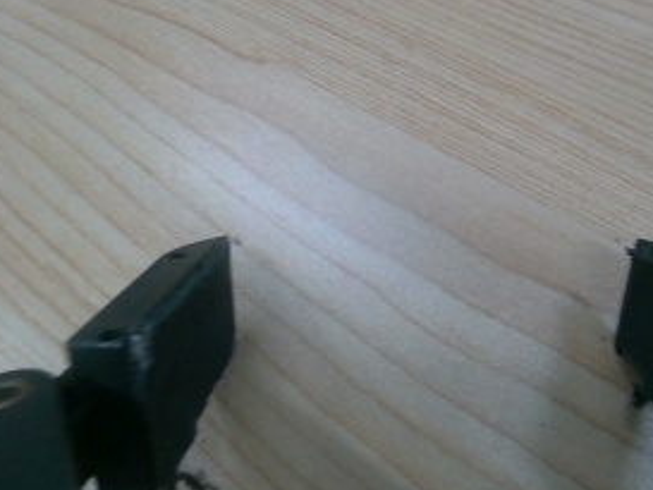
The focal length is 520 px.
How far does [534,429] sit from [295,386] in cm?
4.5

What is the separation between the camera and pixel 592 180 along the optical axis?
0.380 feet

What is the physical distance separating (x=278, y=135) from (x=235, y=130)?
1.1 centimetres

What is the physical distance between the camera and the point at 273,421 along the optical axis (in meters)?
0.097

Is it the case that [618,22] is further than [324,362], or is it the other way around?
[618,22]

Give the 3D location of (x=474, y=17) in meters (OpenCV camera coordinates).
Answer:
(0.042, -0.065, 0.145)

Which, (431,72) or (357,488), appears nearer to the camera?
(357,488)

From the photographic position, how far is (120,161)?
129 mm

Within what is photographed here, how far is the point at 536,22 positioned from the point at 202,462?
13.9 cm

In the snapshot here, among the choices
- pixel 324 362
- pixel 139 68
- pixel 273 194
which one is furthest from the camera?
pixel 139 68

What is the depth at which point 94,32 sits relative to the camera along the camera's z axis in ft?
0.502

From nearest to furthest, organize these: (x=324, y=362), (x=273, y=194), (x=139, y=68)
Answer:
(x=324, y=362) < (x=273, y=194) < (x=139, y=68)

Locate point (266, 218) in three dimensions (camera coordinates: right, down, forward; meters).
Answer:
(-0.013, -0.006, 0.118)

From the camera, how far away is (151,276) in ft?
0.257

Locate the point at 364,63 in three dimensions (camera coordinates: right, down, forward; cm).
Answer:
(1.1, -4.9, 13.9)

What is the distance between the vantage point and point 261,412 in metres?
0.098

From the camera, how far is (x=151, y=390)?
2.57 inches

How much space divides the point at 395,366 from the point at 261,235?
0.041 metres

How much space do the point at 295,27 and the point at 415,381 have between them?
10.4 centimetres

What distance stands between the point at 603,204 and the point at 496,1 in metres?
0.073

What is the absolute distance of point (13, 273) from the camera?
117 mm

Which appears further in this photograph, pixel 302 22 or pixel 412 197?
pixel 302 22

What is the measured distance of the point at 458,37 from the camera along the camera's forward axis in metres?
0.142
